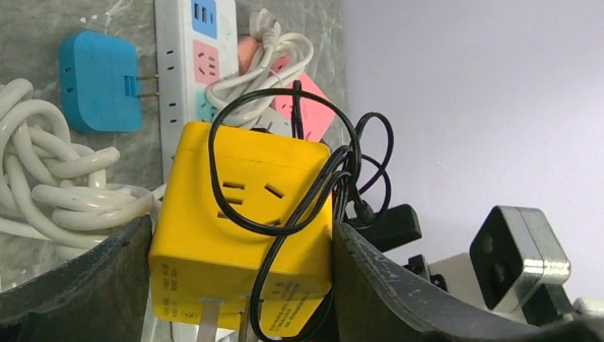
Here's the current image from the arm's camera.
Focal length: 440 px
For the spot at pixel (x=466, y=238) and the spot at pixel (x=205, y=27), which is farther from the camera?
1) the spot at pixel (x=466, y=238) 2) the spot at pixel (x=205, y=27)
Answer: 1
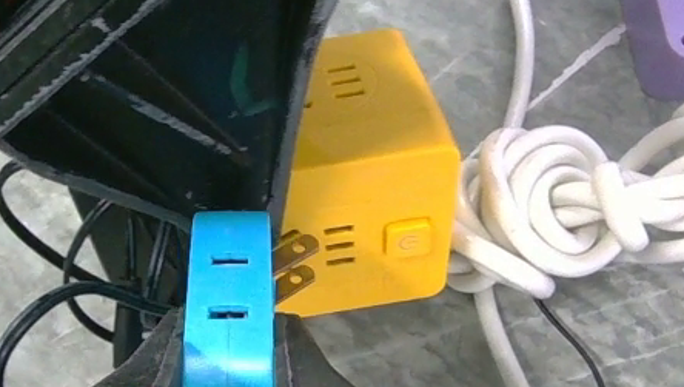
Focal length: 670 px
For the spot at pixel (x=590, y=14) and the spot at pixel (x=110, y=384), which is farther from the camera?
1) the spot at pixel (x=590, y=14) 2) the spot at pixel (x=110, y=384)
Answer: 1
